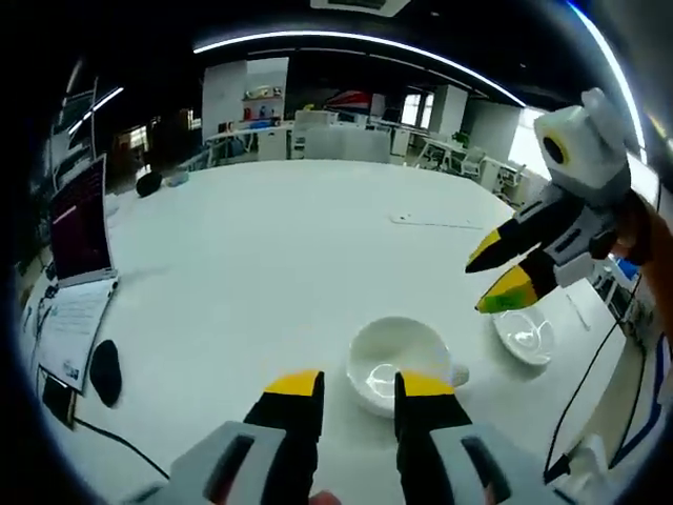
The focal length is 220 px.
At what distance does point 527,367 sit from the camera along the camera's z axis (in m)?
0.243

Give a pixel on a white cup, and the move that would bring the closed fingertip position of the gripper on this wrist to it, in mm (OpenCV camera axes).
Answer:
(400,363), offset (55, 50, 105)

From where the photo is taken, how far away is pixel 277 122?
9.156 ft

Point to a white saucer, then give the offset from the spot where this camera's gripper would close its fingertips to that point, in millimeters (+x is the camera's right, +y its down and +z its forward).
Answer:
(525,335), offset (304, 58, 167)

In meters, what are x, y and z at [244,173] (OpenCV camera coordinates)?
(-0.419, -0.386, 0.723)

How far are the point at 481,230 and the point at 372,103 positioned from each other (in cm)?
556.5

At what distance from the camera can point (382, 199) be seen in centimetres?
61.5

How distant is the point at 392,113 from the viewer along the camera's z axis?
2623 millimetres

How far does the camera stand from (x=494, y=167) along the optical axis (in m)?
3.212

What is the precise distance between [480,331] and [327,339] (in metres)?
0.229

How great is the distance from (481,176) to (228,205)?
4225 millimetres

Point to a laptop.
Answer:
[79, 226]

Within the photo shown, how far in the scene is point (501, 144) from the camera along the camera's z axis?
4079 millimetres

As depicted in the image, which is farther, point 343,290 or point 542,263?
point 343,290

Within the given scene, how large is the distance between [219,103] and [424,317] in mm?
5566

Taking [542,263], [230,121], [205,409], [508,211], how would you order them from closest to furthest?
[542,263] < [205,409] < [508,211] < [230,121]

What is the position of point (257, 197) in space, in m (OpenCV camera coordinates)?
(-0.266, -0.211, 0.553)

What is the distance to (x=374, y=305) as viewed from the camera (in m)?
0.316

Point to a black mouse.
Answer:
(105, 371)

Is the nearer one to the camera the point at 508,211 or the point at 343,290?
the point at 343,290

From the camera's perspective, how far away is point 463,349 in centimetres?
26.8

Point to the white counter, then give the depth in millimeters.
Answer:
[273,253], 379 millimeters
